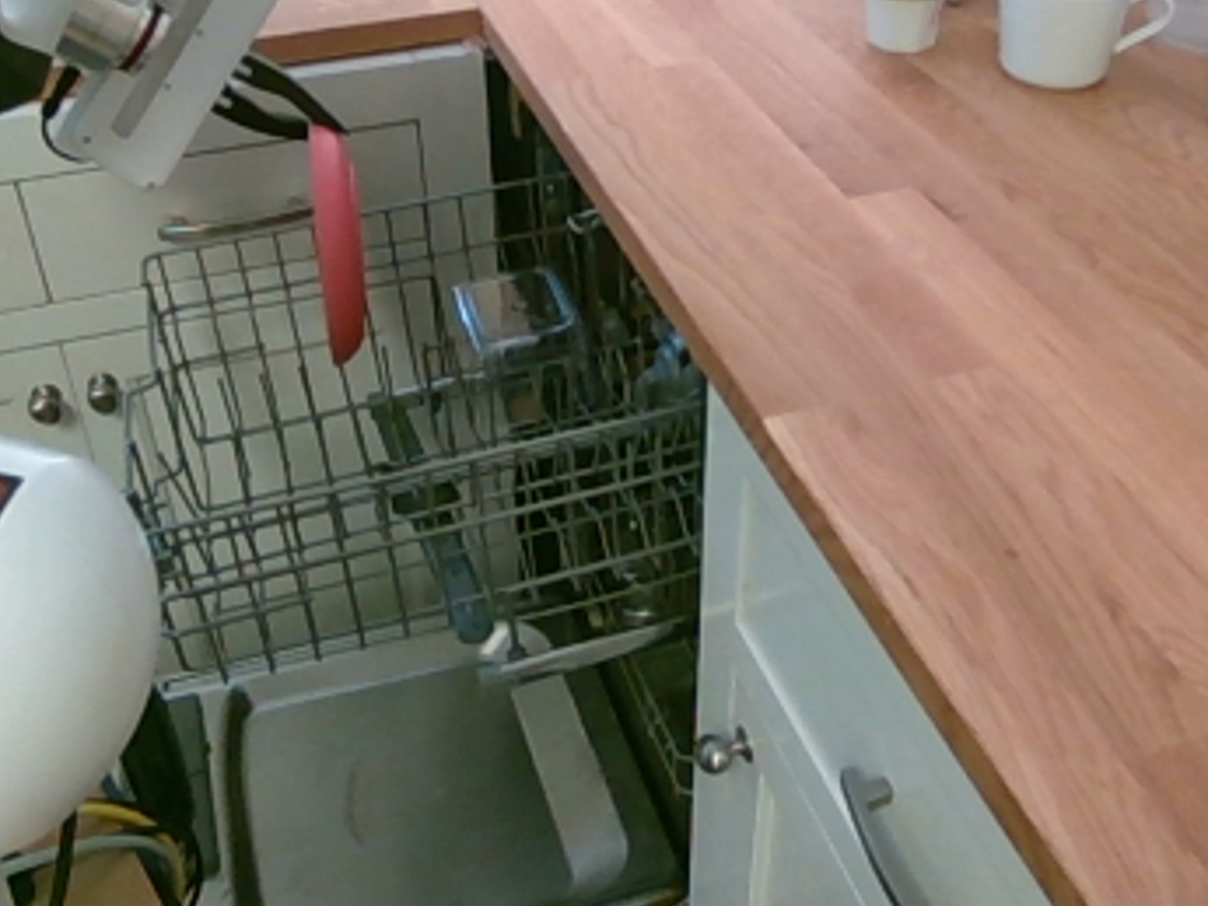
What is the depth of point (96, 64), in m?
0.927
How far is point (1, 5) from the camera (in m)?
0.772
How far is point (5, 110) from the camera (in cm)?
80.5
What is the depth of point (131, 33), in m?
0.929
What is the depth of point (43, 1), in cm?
79.5
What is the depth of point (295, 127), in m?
1.029
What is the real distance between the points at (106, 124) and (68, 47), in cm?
7.2
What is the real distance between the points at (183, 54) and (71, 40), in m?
0.079
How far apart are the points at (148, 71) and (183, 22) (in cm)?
4.3
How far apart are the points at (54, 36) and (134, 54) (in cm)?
12.7
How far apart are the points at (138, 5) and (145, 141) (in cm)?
11.0
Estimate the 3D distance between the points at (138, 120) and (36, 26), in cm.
18.2
